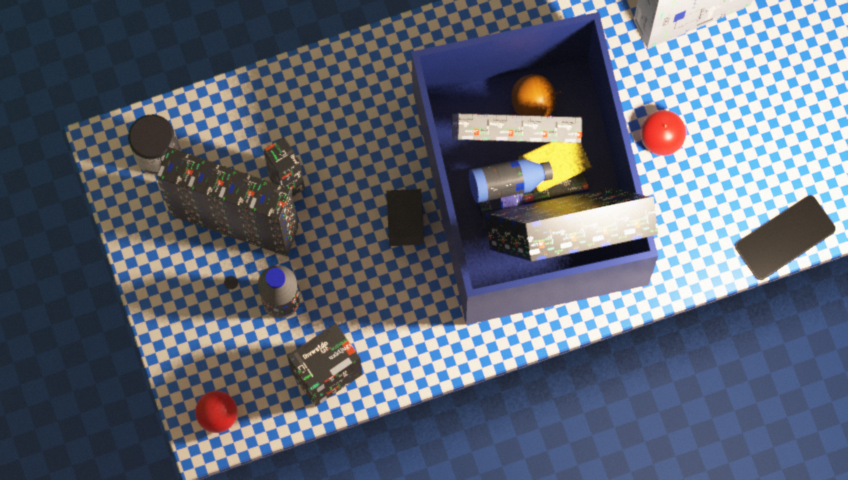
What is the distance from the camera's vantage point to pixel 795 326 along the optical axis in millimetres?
5705

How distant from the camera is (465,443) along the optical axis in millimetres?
5658

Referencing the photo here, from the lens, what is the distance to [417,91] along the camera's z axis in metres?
4.707

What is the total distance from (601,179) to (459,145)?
0.775 feet

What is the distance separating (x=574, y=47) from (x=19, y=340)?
1.465 metres

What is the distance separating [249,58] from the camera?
229.42 inches

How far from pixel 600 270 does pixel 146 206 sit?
76.3 centimetres

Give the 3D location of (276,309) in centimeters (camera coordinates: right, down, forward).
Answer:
(-23.3, 11.0, 469.5)

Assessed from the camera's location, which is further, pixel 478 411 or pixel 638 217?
pixel 478 411

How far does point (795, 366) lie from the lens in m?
5.688

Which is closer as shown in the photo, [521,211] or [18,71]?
[521,211]

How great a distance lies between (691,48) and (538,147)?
33.5 centimetres

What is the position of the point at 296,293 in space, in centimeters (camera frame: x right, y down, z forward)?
(-20.0, 8.4, 467.8)

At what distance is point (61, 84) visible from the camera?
5.817m

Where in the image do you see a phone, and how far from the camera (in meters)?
(785, 237), 4.783 meters

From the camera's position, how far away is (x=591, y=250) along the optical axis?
15.697ft

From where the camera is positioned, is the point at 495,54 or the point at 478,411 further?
the point at 478,411

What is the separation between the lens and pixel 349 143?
15.841 feet
